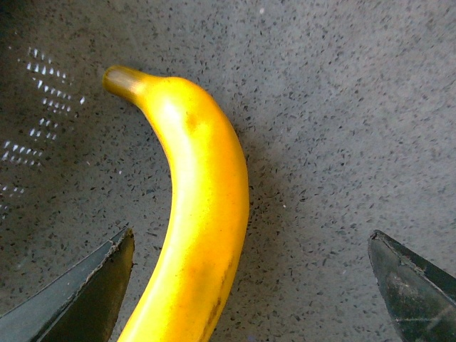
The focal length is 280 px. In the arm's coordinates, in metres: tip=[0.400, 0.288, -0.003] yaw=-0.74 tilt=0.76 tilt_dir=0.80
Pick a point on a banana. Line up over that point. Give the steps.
Banana: pixel (182, 301)
Where the gripper would land: (242, 238)
Offset right in the picture ≈ -0.025 m
Offset up in the picture ≈ -0.026 m
Picture right, in the arm's axes = (cos(yaw), sin(yaw)) = (cos(-0.74), sin(-0.74)) = (0.738, -0.674)
Picture up, in the arm's axes = (-sin(yaw), cos(yaw)) = (0.674, 0.738)
Move = offset right × picture right + offset up × picture up = -0.025 × (0.738, -0.674) + (-0.026) × (0.674, 0.738) = (-0.036, -0.002) m
New position = tip + move = (0.400, 0.288) + (-0.036, -0.002) = (0.364, 0.286) m
Distance to move = √((-0.036)² + (-0.002)²) = 0.036 m
Lined up already (within 0.02 m)? 0.036 ≥ 0.02, so no
